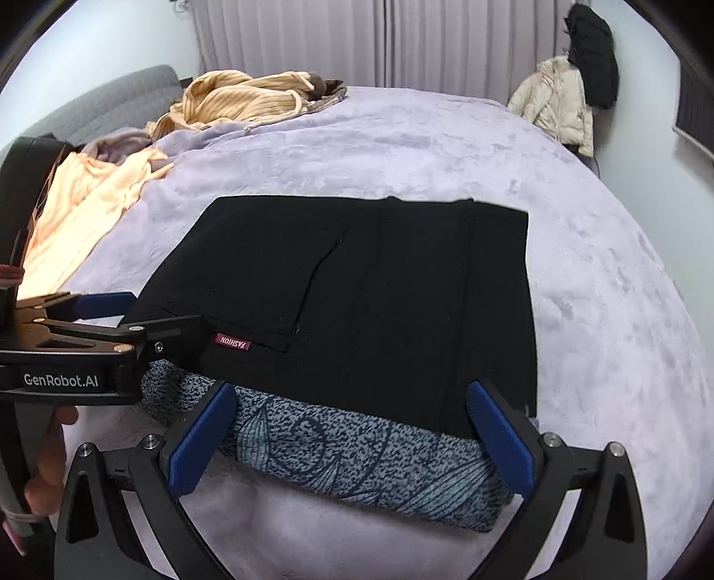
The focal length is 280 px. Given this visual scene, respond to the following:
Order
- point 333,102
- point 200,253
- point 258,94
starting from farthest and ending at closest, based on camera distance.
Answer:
1. point 333,102
2. point 258,94
3. point 200,253

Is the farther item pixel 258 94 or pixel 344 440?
pixel 258 94

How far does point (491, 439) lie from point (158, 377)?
0.524ft

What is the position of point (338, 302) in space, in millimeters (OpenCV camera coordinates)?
(-6, -1, 142)

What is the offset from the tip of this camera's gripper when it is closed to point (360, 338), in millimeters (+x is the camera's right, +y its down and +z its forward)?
(4, -20, -1)

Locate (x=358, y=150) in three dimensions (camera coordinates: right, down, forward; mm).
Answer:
(13, -248, 395)

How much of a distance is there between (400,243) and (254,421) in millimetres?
125

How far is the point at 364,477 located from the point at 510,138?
755 mm

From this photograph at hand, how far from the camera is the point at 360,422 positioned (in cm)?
10.5

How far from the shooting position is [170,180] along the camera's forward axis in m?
0.419

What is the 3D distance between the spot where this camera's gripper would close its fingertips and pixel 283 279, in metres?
0.069

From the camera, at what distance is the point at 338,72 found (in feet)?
4.197

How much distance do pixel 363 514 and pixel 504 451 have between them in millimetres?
81

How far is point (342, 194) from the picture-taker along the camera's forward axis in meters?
0.301

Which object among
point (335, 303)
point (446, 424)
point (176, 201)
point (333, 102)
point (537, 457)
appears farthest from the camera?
point (333, 102)

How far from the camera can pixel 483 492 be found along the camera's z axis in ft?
0.258

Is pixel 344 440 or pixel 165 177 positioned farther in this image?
pixel 165 177

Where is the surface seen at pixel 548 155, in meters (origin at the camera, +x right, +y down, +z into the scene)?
(0.463, -0.347, 0.443)

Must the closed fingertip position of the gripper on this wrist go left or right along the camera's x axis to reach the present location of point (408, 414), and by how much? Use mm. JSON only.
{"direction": "right", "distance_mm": 22}

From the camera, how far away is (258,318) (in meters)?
0.140

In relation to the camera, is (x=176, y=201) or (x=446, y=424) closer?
(x=446, y=424)

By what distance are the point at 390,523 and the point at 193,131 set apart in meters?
0.891

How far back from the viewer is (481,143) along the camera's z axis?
17.86 inches

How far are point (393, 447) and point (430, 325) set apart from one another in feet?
0.194

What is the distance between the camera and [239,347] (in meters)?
0.132

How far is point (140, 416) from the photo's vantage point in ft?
0.459

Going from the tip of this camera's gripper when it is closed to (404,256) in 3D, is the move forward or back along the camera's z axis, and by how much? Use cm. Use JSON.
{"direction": "forward", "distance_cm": 2.4}
